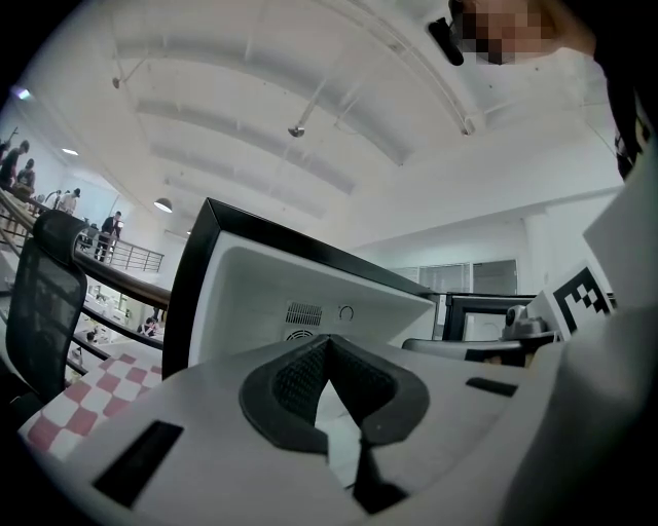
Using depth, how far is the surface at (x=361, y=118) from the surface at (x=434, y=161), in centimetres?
The surface at (x=434, y=161) lies at a distance from the surface at (x=361, y=118) of about 121.6 cm.

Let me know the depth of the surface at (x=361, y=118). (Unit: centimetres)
The surface at (x=361, y=118) sits 171.1 cm from the camera.

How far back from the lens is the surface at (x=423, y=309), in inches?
In camera coordinates, the surface at (x=423, y=309) has a depth of 11.0 in.

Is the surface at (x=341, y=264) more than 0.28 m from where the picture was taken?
No.

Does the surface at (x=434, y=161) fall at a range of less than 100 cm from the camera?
No.

